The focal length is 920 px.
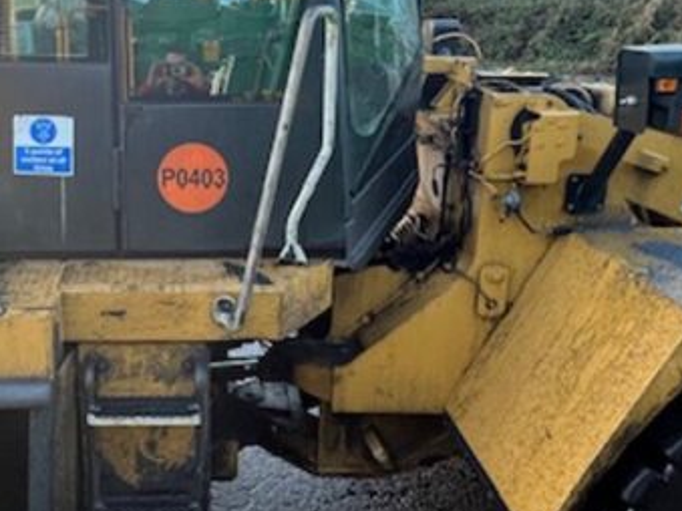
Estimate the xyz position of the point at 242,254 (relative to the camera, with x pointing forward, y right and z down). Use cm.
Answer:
(263, -28, 0)

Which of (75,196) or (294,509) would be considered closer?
(75,196)

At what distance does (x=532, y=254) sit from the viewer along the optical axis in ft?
9.47

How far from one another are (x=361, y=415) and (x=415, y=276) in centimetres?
47

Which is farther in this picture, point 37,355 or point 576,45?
point 576,45

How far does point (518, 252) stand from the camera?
2875 mm

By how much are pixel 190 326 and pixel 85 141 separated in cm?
58

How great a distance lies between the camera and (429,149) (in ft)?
10.7

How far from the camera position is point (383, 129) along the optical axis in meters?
2.88

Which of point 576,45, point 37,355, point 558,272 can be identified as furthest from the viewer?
point 576,45

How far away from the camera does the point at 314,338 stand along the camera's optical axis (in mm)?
2992

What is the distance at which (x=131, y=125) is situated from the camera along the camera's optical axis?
2.46m

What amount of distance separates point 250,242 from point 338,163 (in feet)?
1.10

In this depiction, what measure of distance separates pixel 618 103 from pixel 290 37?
0.86m

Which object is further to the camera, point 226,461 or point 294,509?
point 294,509

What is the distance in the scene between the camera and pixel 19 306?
7.39 ft

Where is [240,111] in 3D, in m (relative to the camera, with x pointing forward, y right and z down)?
(2.52, -0.27, -0.39)

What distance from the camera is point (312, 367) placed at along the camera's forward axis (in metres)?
2.89

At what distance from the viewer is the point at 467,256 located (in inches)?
114

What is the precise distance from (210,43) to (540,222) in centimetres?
111

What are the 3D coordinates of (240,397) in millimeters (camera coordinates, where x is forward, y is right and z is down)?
(3082, -335, 467)

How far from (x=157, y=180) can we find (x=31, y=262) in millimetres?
433

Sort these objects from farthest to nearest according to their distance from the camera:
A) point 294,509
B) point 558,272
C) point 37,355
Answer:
1. point 294,509
2. point 558,272
3. point 37,355
